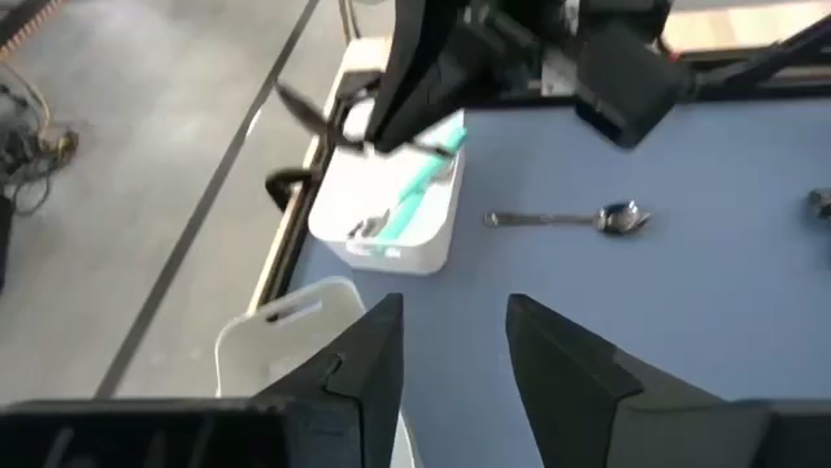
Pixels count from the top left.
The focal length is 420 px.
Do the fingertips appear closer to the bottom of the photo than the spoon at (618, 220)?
yes
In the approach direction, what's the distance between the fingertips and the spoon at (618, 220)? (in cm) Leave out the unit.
32.9
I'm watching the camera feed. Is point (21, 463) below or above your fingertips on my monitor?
below
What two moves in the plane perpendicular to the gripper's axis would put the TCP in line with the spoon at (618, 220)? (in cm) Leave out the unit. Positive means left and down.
[-20.0, 7.8]
